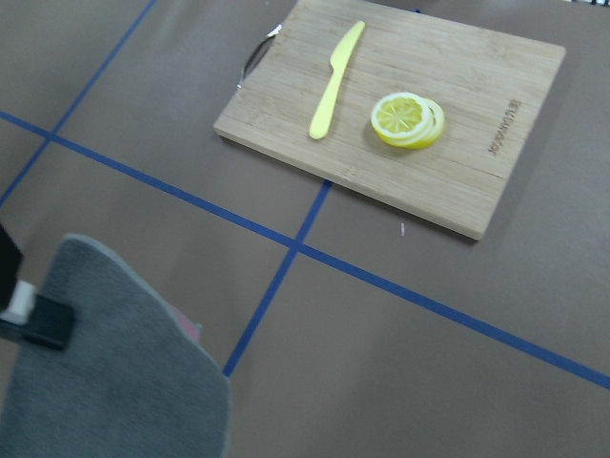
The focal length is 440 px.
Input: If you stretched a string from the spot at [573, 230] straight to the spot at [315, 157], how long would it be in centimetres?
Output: 26.2 centimeters
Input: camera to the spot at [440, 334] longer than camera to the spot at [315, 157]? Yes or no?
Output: No
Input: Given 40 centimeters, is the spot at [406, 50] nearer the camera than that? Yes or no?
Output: No
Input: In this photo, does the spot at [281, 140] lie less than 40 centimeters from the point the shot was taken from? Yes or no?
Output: No
